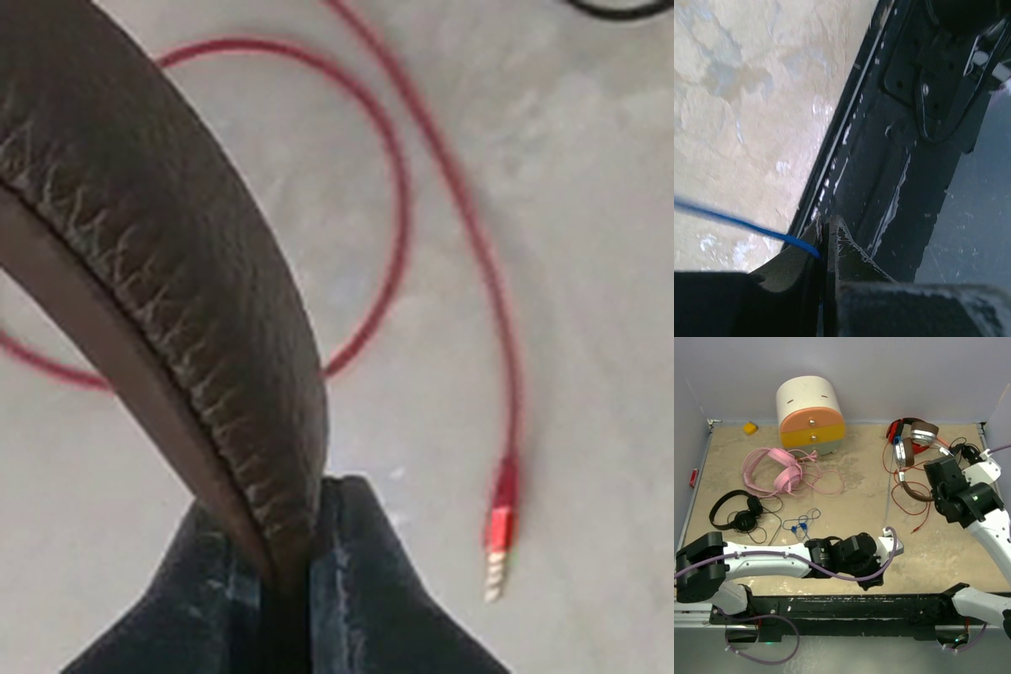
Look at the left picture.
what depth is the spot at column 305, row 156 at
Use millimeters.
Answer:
Somewhere near 401 mm.
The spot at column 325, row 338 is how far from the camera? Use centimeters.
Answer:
39.9 cm or so.
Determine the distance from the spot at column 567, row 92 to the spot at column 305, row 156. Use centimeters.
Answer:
My estimate is 7.3 cm.
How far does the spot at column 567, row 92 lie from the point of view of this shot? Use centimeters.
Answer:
The spot at column 567, row 92 sits about 38.2 cm away.
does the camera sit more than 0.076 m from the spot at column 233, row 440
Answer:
yes
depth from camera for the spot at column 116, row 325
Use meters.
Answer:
It's about 0.109 m away.
